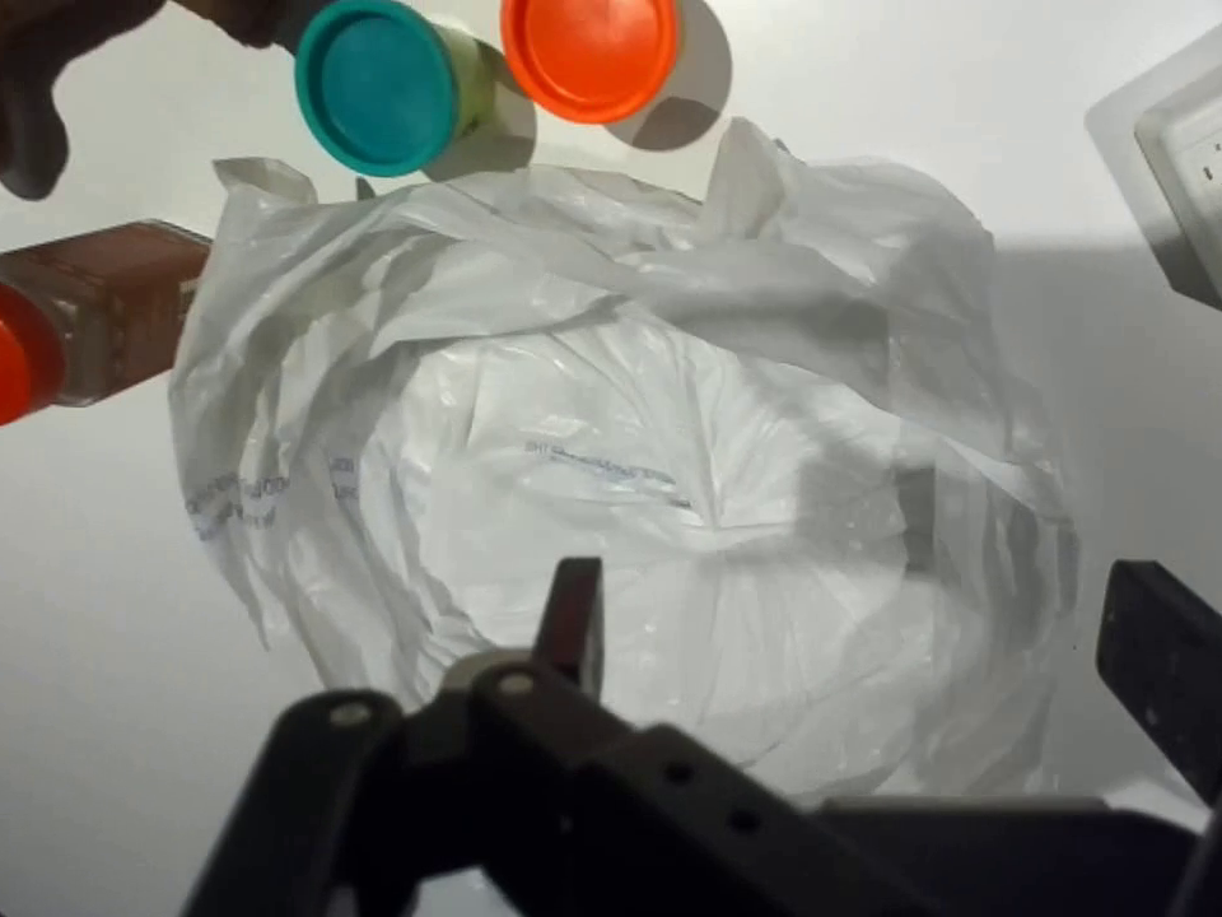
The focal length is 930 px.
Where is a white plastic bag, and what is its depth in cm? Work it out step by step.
Location: (537, 364)
Endpoints: (186, 328), (1068, 524)
Size in the image = sqrt((1068 - 186)^2 + (524 - 328)^2) = 904 px
True size ≈ 31.5 cm
Depth = focal length * true size / size in the image = 930 * 31.5 / 904 = 32.4 cm
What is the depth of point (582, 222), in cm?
32.4
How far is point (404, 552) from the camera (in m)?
0.42
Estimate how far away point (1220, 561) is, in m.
0.35
